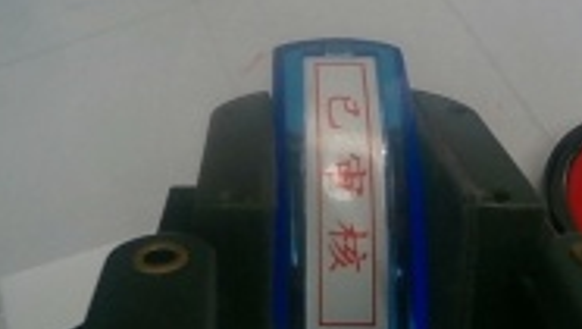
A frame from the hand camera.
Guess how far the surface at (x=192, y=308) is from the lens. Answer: 6.5 centimeters
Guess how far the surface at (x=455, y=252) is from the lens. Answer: 8.0 centimeters
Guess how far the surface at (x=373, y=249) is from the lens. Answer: 9.0 centimeters
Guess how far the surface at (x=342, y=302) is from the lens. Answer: 8.9 centimeters
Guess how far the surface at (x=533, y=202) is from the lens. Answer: 7.7 centimeters
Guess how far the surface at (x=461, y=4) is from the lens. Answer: 26.6 centimeters
